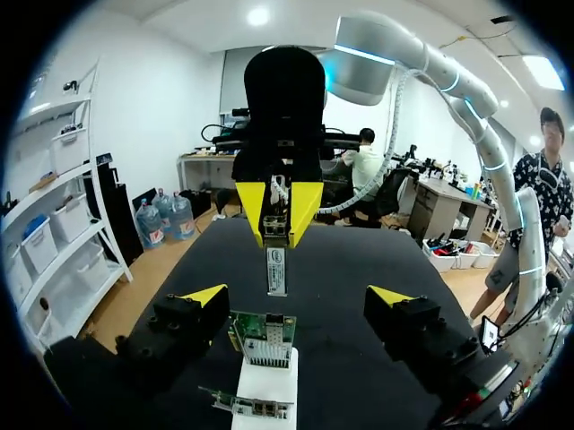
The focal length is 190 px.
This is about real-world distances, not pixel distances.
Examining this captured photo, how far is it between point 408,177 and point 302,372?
2.710m

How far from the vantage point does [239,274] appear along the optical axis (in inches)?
15.17

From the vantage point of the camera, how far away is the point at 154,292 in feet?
3.448

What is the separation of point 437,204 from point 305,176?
1878mm

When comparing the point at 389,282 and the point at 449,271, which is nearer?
the point at 389,282

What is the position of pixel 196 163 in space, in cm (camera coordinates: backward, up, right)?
(-271.0, 91.6, -163.4)

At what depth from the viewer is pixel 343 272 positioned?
41.5cm

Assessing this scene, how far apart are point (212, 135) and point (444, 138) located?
4.065 metres

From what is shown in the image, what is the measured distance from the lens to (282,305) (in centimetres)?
32.4

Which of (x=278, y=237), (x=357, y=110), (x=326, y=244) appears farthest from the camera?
(x=357, y=110)

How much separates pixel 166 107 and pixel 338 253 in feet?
8.659

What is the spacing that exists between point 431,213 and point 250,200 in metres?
1.936

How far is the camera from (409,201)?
245.6 centimetres

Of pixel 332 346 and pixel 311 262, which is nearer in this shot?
pixel 332 346

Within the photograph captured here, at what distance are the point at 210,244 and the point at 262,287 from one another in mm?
210

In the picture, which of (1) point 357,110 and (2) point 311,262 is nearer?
(2) point 311,262

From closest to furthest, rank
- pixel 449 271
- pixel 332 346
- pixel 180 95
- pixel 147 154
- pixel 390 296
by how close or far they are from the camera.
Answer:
pixel 390 296, pixel 332 346, pixel 449 271, pixel 147 154, pixel 180 95

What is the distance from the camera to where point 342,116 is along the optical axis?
2.560 m

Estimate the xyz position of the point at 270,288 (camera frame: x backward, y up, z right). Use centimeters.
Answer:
(-14.0, -5.5, -2.0)

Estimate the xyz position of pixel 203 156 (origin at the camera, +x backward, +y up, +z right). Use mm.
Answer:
(-2201, 837, -1238)

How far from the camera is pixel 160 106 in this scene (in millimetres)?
1568

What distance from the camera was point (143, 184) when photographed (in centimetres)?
166.2

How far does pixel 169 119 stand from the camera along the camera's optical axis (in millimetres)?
1818
